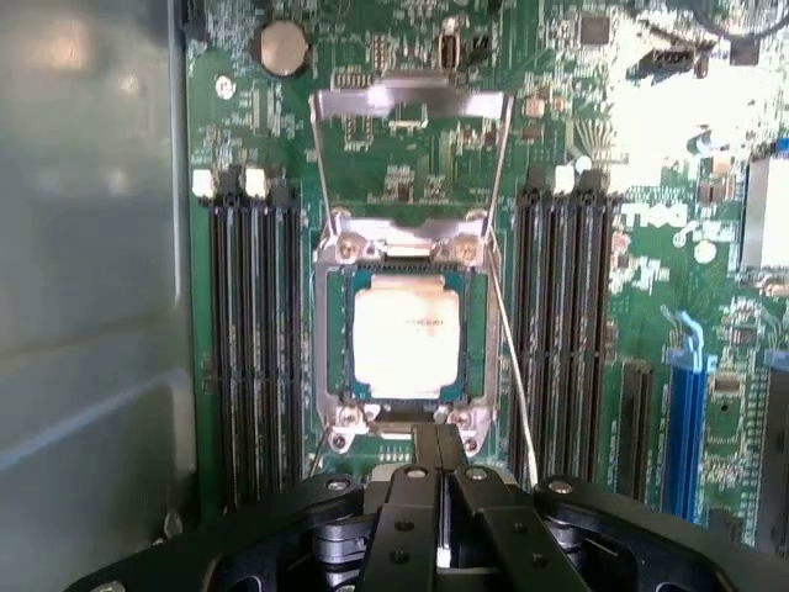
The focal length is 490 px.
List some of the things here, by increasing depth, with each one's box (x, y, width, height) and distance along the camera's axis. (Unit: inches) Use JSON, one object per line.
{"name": "silver metal panel", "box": [0, 0, 195, 592], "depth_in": 5.8}
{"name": "silver metal panel", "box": [741, 158, 48, 111], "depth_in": 7.2}
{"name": "blue expansion slot", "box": [663, 311, 54, 211], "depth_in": 7.3}
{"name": "black memory slot", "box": [578, 195, 36, 286], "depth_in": 7.4}
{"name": "green motherboard", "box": [185, 0, 604, 554], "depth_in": 7.5}
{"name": "metal CPU socket bracket", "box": [309, 72, 205, 384], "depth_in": 7.6}
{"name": "black memory slot", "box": [562, 196, 26, 278], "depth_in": 7.6}
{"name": "black memory slot", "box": [552, 197, 22, 277], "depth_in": 7.6}
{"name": "black memory slot", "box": [616, 360, 37, 142], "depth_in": 7.6}
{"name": "black memory slot", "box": [570, 195, 29, 284], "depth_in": 7.7}
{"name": "black memory slot", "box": [535, 196, 26, 278], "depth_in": 7.7}
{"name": "black memory slot", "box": [521, 194, 25, 268], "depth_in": 7.7}
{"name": "black memory slot", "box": [509, 196, 24, 286], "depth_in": 7.7}
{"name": "black memory slot", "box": [226, 207, 22, 299], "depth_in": 7.7}
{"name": "black memory slot", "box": [208, 208, 27, 299], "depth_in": 7.8}
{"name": "black memory slot", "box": [282, 207, 20, 281], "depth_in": 8.1}
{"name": "black memory slot", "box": [259, 208, 22, 285], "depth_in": 8.2}
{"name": "black memory slot", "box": [235, 208, 24, 296], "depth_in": 8.2}

